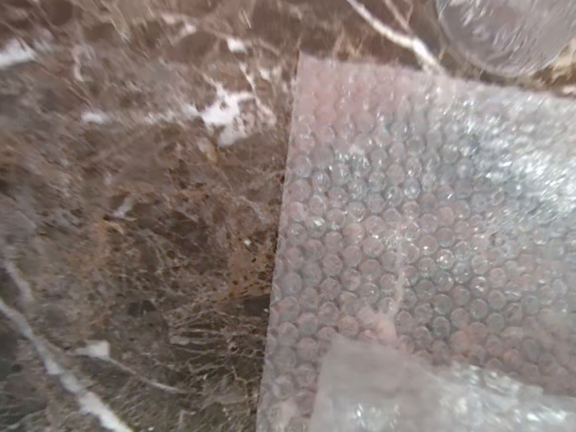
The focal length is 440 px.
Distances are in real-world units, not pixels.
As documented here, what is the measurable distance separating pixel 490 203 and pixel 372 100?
81 mm

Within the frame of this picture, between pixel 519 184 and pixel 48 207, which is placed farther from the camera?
pixel 519 184

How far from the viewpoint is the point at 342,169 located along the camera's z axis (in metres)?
0.221

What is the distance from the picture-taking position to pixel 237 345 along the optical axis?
7.44 inches

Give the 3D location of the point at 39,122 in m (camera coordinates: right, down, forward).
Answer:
(-0.103, -0.035, 0.208)

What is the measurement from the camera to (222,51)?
0.232 metres

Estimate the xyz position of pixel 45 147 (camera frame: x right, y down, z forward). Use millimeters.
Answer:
(-100, -25, 205)

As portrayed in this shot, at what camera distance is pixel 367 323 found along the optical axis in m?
0.199

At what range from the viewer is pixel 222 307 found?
193 mm

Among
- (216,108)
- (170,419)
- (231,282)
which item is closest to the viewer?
(170,419)

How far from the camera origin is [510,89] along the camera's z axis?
253 millimetres

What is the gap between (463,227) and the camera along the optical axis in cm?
22.0

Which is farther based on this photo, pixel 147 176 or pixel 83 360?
pixel 147 176

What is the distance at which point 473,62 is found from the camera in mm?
254

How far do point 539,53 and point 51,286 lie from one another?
267 mm

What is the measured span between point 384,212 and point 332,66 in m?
0.077

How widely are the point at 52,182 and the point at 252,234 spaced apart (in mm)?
83

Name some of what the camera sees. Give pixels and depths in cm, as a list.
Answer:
- flat sheet (543, 233): 22.6 cm
